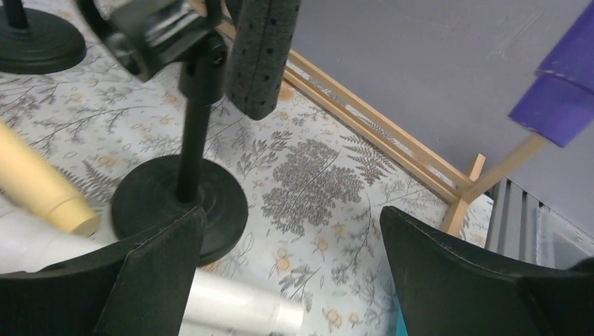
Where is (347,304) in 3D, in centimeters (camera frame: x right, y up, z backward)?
(4.3, -11.8, -26.5)

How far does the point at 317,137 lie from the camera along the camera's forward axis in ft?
1.336

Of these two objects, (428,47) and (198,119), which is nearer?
(198,119)

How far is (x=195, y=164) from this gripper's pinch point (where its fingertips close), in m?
0.106

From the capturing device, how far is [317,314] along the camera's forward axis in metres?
0.250

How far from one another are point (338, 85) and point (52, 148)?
336mm

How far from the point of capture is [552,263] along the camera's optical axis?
1.299 ft

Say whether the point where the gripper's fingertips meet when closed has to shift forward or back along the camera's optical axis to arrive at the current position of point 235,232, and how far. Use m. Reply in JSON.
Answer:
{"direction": "forward", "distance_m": 0.108}

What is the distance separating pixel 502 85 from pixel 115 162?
0.517m

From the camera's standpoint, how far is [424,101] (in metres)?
0.518

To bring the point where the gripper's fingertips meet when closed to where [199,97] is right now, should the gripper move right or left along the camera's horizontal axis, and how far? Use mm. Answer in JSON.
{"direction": "left", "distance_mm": 55}

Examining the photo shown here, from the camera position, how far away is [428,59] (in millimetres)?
477

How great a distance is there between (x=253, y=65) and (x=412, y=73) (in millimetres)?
352

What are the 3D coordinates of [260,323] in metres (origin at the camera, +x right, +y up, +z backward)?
(-0.026, -0.104, -0.205)

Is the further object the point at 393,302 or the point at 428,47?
the point at 428,47

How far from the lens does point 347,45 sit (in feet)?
1.777

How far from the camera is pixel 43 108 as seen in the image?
0.288 meters

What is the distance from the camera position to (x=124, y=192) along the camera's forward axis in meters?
0.244

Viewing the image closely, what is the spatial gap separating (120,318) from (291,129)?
1.104 ft

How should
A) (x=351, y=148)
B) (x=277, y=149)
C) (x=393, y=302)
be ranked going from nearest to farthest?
1. (x=393, y=302)
2. (x=277, y=149)
3. (x=351, y=148)

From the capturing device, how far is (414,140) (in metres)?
0.399

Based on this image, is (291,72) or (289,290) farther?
(291,72)

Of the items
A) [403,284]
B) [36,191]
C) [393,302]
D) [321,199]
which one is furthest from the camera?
[321,199]

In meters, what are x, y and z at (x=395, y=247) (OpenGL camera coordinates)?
(0.041, -0.033, -0.128)

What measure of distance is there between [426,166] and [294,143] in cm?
18.8

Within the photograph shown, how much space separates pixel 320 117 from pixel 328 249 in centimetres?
21.1

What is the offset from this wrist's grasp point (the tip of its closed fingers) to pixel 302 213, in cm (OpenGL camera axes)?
(0.7, -2.6, -16.5)
